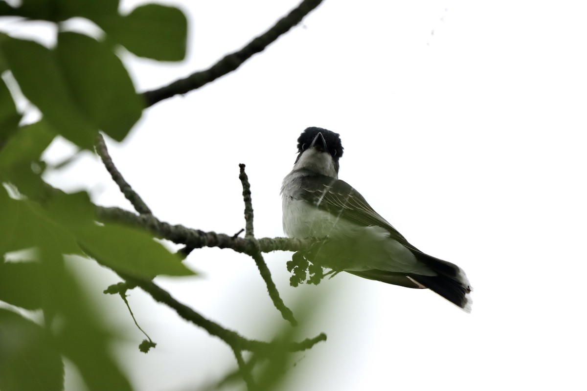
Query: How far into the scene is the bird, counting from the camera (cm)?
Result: 58.0
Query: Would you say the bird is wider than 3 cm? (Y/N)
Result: Y
